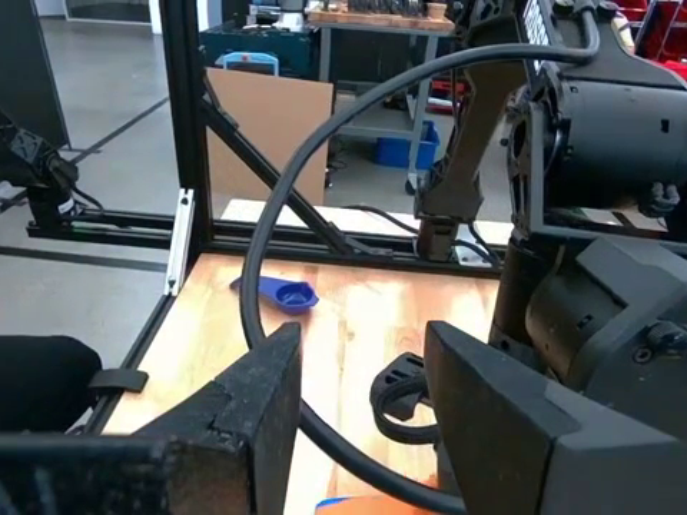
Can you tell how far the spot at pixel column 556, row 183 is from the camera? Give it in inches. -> Looks like 8.5 inches.
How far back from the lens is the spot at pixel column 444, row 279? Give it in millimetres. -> Estimated at 699 millimetres.
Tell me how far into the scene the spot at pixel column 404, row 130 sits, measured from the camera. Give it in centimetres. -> About 282.3 centimetres.
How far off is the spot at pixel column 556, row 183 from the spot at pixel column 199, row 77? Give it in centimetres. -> They're about 49.1 centimetres apart.
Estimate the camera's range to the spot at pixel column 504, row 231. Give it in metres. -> Close to 0.821 metres.
